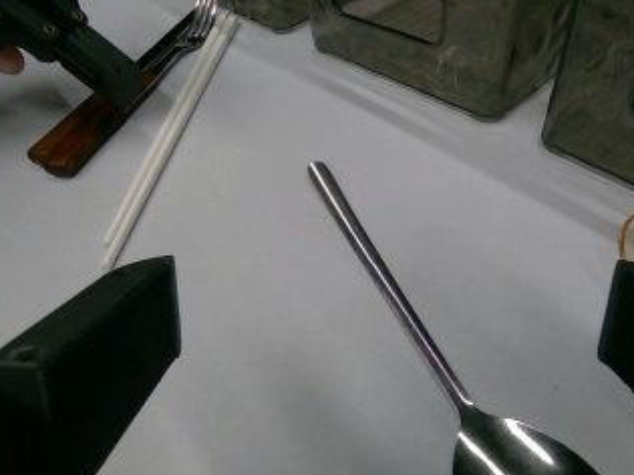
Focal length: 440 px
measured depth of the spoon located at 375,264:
17.3 cm
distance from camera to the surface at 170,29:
37.0 cm
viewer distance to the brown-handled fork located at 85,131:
26.2 cm
